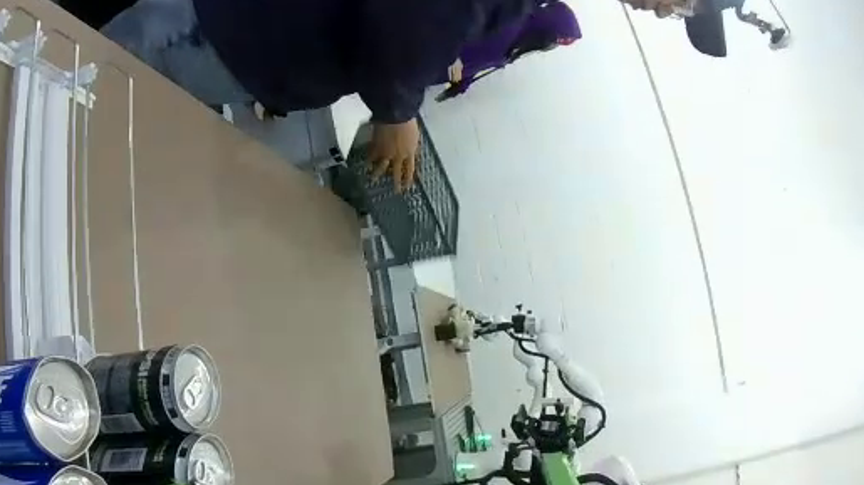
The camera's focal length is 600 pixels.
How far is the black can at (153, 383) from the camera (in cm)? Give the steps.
True span ≈ 5.0 cm
Endpoints: (150, 352), (160, 432)
Span in the image = sqrt((160 - 150)^2 + (432 - 352)^2) = 81 px
Distance from the camera = focal length * true span / span in the image = 600 * 5.0 / 81 = 37.0 cm
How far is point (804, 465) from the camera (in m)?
4.374
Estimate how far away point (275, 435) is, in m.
0.789
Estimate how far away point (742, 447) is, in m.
4.807
